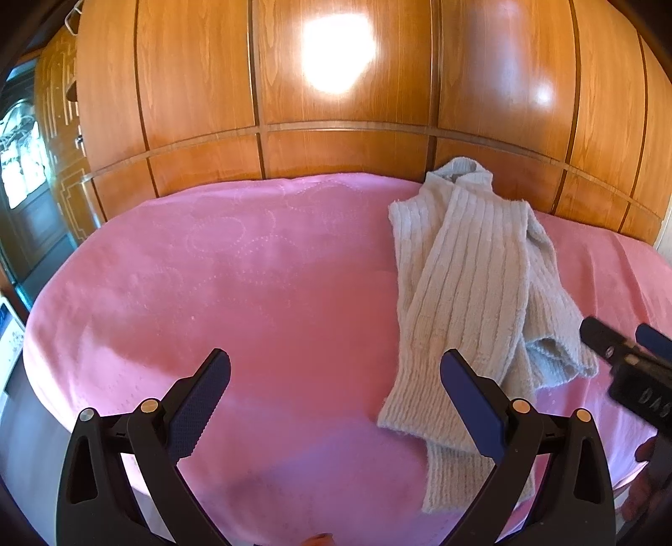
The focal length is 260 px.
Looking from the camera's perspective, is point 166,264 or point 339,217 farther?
point 339,217

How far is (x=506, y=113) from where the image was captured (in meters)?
0.358

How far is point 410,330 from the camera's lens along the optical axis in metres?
0.203

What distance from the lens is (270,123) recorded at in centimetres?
39.6

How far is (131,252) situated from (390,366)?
431mm

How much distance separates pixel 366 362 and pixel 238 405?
107mm

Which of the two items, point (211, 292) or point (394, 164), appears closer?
point (211, 292)

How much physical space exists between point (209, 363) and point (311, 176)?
1.515 ft

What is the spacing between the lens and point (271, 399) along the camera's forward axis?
0.578ft

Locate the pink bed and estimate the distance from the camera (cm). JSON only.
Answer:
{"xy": [261, 294], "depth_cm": 26.4}

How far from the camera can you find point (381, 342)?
0.216m

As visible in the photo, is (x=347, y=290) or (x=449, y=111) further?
(x=449, y=111)

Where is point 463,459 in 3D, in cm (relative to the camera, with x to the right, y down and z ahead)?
(8.2, 11.6, 12.3)

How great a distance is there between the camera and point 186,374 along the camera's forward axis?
189 millimetres

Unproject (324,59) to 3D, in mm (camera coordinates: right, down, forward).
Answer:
(-21, -364, 316)

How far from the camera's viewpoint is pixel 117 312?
238 mm

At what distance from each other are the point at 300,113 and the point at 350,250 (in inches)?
10.92

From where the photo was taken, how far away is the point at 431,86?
35.2cm
